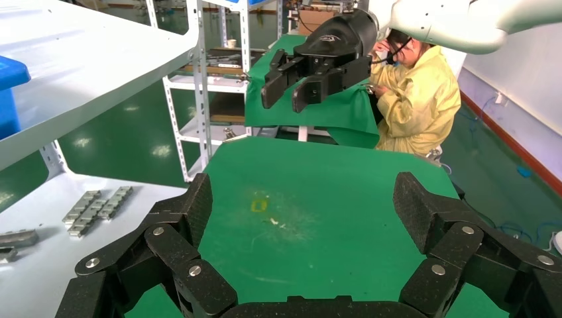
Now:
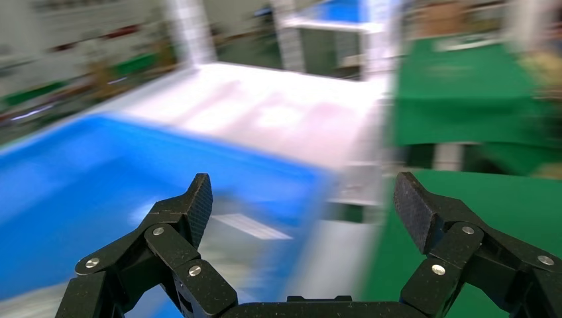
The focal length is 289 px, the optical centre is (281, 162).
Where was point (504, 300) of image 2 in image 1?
on the gripper
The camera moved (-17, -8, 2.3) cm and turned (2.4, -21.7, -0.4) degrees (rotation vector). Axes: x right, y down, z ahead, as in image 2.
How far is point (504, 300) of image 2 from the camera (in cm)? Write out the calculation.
Match in image 1: it moves with the camera, so can't triangulate
Depth by eye: about 9.7 cm
